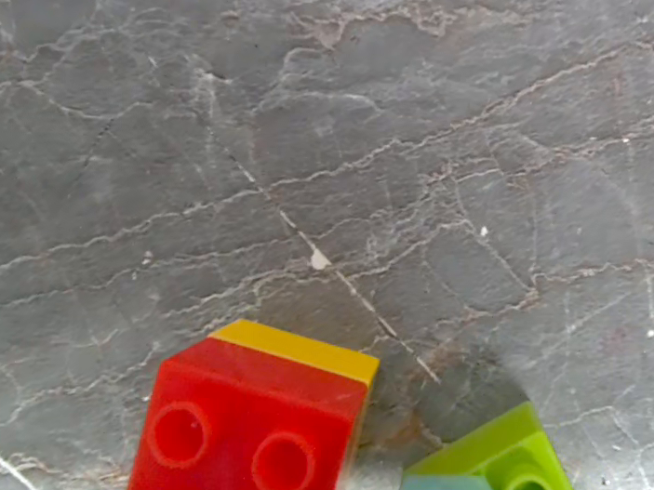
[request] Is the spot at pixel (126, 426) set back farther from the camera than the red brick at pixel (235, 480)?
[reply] yes
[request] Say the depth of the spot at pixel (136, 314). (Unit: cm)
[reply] approx. 14.6 cm
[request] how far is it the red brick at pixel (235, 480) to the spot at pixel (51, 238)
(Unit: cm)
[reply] approx. 7.4 cm
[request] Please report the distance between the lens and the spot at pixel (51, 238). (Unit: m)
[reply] approx. 0.149 m
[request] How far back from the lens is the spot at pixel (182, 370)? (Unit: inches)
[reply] approx. 4.1 in
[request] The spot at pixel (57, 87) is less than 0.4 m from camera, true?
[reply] yes
